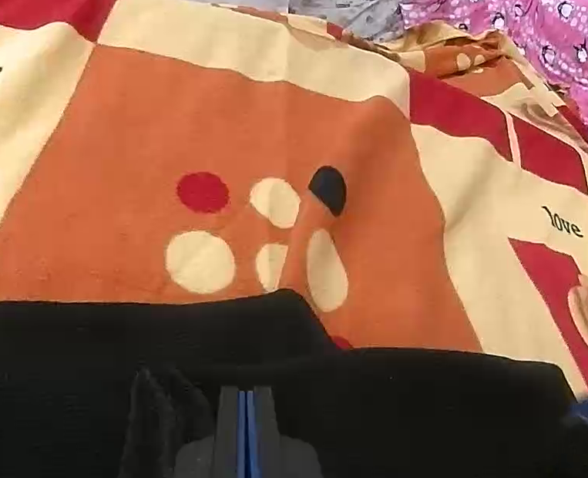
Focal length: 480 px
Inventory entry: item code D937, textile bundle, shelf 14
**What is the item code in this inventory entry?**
The item code is D937.

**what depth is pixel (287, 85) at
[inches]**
12.6 inches

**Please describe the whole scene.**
A black cloth lies across the bottom of the view, with the tip of a dark gripper with blue parts in front of it. Behind it is a large blanket in orange, cream and red with round spots and some lettering. Grey and pink patterned fabrics can be seen at the top.

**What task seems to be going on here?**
The gripper seems to be handling or folding a piece of black cloth, though the exact task isn't certain.

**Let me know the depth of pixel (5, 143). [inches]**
8.1 inches

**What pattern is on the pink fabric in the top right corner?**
It has small penguin-like figures and pale dots scattered over the pink.

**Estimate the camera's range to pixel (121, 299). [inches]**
6.4 inches

